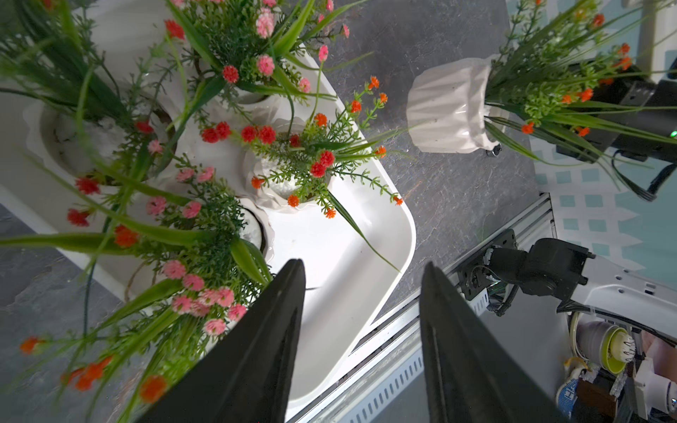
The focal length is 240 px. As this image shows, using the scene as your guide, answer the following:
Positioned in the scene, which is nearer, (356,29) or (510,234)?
(356,29)

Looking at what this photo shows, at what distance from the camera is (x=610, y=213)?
56.7 centimetres

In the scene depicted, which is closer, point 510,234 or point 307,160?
point 307,160

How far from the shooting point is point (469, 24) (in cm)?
50.8

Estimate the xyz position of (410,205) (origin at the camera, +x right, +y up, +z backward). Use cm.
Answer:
(12.6, -0.1, -41.7)

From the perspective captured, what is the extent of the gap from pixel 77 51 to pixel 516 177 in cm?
79.3

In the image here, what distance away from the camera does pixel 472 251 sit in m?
0.490

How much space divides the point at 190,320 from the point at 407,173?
1.219ft

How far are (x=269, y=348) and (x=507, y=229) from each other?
0.647 metres

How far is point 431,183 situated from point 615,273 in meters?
0.277

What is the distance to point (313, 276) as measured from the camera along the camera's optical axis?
309 millimetres

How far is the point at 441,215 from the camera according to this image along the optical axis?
0.457m

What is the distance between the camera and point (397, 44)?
40.7cm

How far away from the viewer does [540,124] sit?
232 millimetres

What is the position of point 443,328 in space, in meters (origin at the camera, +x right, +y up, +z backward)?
(0.031, -0.035, -0.071)

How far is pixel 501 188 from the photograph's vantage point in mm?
588

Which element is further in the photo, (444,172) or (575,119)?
(444,172)

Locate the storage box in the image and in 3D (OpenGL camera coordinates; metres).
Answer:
(341, 249), at (0.003, -0.059, -0.338)
